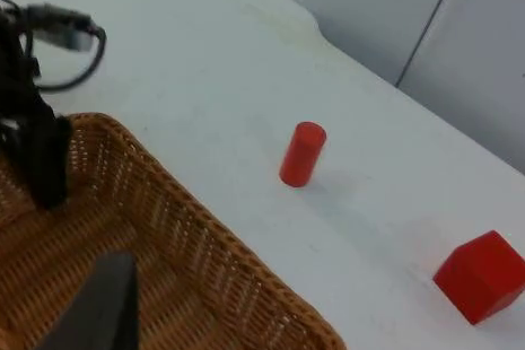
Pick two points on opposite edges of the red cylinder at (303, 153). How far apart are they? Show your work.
Physical span ≈ 2.7 cm
Endpoints: (288, 148), (316, 159)
Span in the image = √((316 - 288)² + (159 - 148)²) = 30 px
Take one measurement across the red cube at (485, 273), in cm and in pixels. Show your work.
Physical span ≈ 6.6 cm
Endpoints: (455, 304), (512, 247)
Span in the image = √((512 - 455)² + (304 - 247)²) = 81 px
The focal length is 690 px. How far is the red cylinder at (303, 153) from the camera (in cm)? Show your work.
Distance = focal length × physical span / span in the image = 690 × 2.7 / 30 = 62.1 cm
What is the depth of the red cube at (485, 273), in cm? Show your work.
Distance = focal length × physical span / span in the image = 690 × 6.6 / 81 = 56.2 cm
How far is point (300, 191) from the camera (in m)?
0.656
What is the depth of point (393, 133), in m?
0.736
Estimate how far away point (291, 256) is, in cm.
59.8
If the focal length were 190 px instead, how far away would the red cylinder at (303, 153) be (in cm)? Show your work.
Distance = focal length × physical span / span in the image = 190 × 2.7 / 30 = 17.1 cm
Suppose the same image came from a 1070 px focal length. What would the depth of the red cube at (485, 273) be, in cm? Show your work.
Distance = focal length × physical span / span in the image = 1070 × 6.6 / 81 = 87.2 cm
